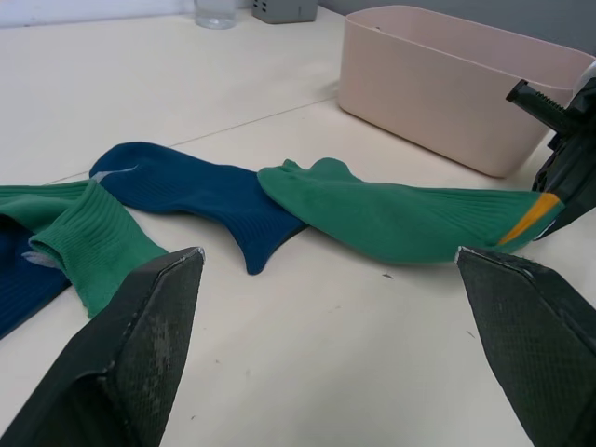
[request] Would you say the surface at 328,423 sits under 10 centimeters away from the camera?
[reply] Nope.
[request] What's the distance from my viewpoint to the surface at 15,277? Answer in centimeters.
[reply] 20.8
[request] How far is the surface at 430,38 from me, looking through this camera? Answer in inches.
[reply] 18.9
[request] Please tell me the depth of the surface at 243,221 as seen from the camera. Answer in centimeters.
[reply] 24.9
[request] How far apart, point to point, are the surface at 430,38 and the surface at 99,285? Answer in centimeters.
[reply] 48.1
